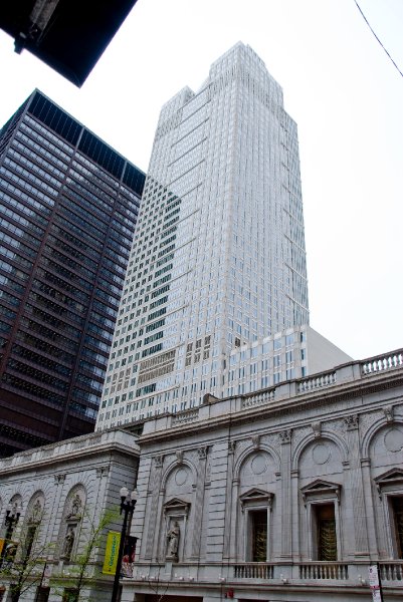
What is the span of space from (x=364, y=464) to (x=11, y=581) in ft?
103

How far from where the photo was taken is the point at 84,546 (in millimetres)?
35406

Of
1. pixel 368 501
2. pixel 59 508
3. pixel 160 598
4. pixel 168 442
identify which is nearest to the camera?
pixel 368 501

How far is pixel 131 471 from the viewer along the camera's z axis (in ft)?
130

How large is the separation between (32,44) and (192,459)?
30.0m

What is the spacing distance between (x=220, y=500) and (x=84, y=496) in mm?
14503

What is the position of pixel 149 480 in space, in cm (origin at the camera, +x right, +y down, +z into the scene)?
(-348, 1195, 3466)

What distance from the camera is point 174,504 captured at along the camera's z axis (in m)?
32.2

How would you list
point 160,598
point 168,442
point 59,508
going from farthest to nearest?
point 59,508 > point 168,442 > point 160,598

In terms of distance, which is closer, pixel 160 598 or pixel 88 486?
pixel 160 598

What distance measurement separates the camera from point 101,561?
35594 millimetres

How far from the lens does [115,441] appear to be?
1540 inches

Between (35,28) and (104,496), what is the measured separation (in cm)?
3666

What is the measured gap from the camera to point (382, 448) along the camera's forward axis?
24656 millimetres

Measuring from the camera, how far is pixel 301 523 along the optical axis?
25.9m

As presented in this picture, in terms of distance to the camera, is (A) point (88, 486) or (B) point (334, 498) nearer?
(B) point (334, 498)

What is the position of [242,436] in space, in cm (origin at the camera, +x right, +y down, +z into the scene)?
(243, 802, 3061)

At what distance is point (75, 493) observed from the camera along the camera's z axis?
40.8 meters

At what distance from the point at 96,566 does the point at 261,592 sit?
14681 millimetres

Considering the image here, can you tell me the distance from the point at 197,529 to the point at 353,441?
1084cm

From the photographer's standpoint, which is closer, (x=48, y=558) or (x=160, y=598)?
(x=160, y=598)

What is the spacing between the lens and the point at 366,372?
26.9 m

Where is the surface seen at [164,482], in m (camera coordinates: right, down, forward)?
(-2.41, 11.74, 33.66)
